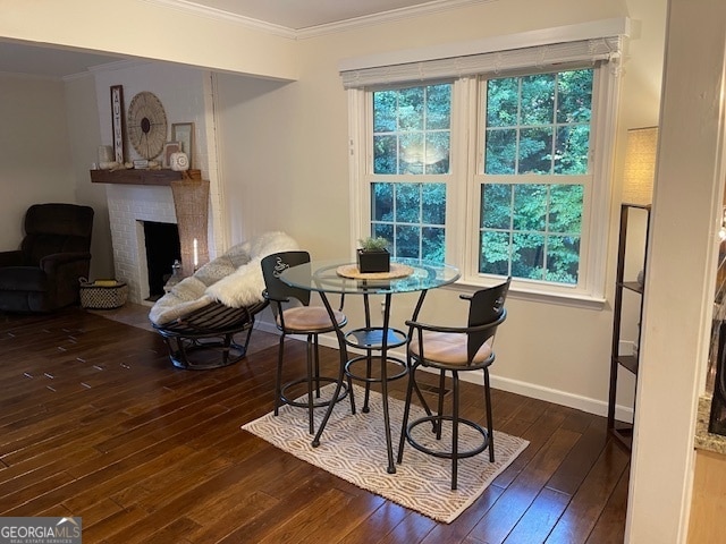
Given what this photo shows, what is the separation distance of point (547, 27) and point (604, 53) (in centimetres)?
36

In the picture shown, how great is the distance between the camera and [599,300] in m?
2.99

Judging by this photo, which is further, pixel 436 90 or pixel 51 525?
pixel 436 90

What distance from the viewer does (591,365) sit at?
3.09 meters

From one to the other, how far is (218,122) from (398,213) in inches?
76.9

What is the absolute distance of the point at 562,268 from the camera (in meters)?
3.19

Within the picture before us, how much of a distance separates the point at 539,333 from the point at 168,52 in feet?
9.13

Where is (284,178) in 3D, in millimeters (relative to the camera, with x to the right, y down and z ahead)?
(-630, -748, 4340)

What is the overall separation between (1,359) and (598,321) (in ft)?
13.7

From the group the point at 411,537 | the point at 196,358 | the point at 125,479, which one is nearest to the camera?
the point at 411,537

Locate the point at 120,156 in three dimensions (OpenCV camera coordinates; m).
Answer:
(-2.45, -1.16, 5.49)

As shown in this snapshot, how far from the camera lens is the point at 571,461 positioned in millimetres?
2600

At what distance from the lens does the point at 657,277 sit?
1.22 m

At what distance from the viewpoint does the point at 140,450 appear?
275 centimetres

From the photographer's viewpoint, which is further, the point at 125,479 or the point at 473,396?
the point at 473,396

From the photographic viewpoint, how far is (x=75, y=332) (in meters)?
4.75

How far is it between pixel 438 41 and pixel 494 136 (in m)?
0.68

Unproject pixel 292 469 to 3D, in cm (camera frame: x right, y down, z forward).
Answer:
(-33, 93, 256)

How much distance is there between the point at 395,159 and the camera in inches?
149

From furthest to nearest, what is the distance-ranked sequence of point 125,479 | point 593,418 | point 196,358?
point 196,358, point 593,418, point 125,479

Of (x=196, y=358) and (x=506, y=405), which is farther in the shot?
(x=196, y=358)

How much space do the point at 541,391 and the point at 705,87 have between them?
8.09 ft

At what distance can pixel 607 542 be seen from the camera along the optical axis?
6.74 ft
